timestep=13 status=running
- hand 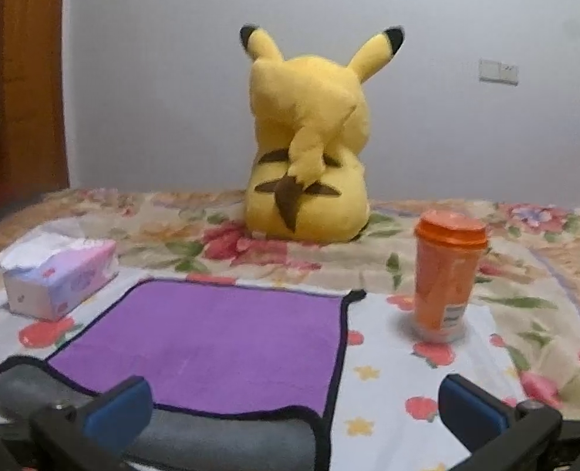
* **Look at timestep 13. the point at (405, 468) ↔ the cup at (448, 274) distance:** 8 in
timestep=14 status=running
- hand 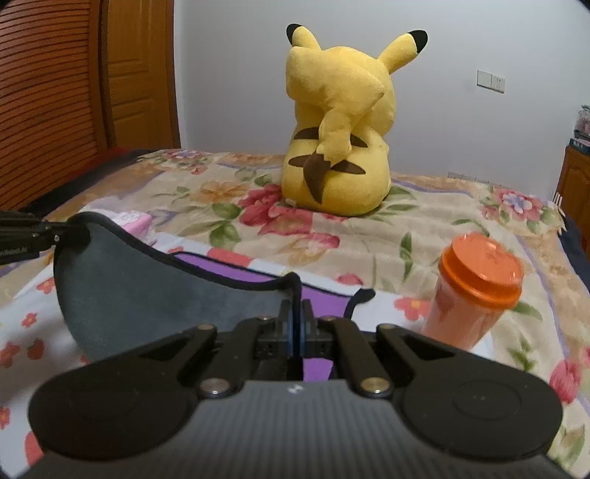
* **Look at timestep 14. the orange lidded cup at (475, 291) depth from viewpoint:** 7 in
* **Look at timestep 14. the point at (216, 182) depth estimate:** 29 in
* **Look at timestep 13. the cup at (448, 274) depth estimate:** 17 in
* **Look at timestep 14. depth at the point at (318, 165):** 19 in
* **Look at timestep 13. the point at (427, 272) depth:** 18 in
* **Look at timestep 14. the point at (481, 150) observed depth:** 47 in
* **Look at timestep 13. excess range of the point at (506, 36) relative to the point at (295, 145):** 30 in
